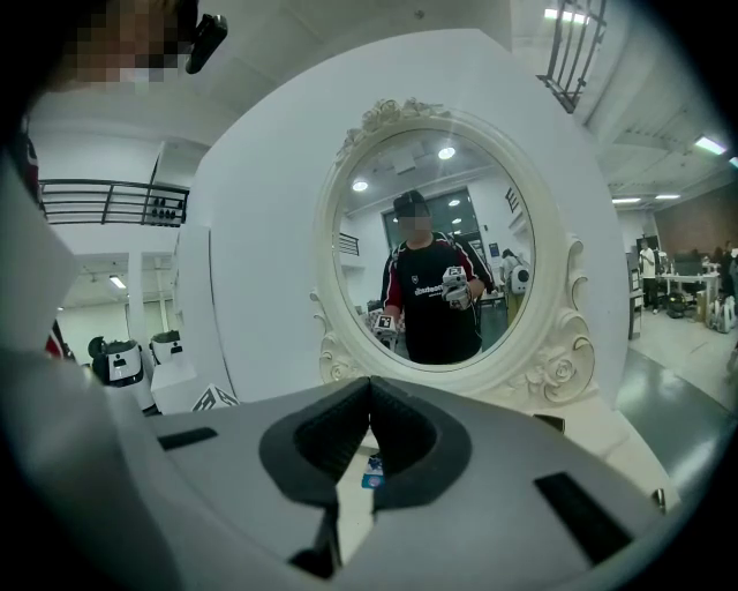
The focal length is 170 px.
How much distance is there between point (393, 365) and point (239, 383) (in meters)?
1.190

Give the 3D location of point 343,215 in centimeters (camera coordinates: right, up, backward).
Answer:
(-7.2, 21.5, -44.9)

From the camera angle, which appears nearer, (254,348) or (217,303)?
(254,348)

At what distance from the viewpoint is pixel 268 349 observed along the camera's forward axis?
668 millimetres

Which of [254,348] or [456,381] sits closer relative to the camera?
[456,381]

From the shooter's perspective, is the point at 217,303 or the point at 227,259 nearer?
the point at 227,259

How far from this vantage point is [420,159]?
34.1cm

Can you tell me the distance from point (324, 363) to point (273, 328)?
29.5cm

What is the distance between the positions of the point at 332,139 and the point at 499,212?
485mm

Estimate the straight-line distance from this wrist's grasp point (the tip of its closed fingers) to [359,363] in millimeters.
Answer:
328

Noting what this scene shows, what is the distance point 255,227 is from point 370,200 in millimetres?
541

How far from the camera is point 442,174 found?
32.9cm

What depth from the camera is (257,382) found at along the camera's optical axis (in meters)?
0.776

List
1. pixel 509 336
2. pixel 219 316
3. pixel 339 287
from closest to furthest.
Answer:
pixel 509 336 → pixel 339 287 → pixel 219 316

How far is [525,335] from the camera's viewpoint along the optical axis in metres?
0.243

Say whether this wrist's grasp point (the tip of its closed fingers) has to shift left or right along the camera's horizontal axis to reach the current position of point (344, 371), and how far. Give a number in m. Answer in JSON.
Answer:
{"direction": "left", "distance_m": 0.058}

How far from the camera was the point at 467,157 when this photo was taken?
0.290m

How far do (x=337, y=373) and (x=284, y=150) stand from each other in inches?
31.53

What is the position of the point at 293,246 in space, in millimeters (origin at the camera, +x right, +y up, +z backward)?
(-238, 149, -512)

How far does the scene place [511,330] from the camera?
279 mm

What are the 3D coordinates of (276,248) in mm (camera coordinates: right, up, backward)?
(-331, 161, -566)

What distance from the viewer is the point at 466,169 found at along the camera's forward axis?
30.0 centimetres

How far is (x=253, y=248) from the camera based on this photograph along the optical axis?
2.159 feet

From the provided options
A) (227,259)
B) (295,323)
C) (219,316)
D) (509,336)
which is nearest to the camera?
(509,336)

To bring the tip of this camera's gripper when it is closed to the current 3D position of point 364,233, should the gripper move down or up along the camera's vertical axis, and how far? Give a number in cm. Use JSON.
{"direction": "up", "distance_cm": 20.8}

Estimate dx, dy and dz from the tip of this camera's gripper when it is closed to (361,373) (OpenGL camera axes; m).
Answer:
(-0.013, -0.151, -0.317)

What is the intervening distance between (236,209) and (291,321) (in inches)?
28.48
